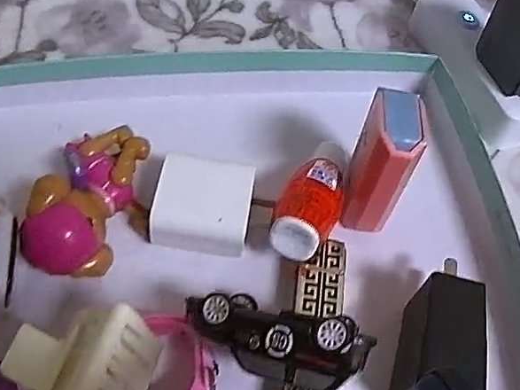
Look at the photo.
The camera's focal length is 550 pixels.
The coral case at [390, 158] is how far from the black toy car at [280, 339]? Approx. 8.3 cm
In terms of depth, which comes first from the camera: the teal-rimmed white tray at [492, 198] or the black plug at [434, 339]? The black plug
teleop here, will the orange bottle at [310, 194] fit between the pads at 1 cm open? Write 1 for yes and 0 for no. 0
Say the depth of the cream brush at [85, 372]. Approx. 17.5 cm
need width of the white charger cube at [203, 205] Approx. 4.2 cm
Which is nearest the camera out of the white charger cube at [203, 205] and the black toy car at [280, 339]? The black toy car
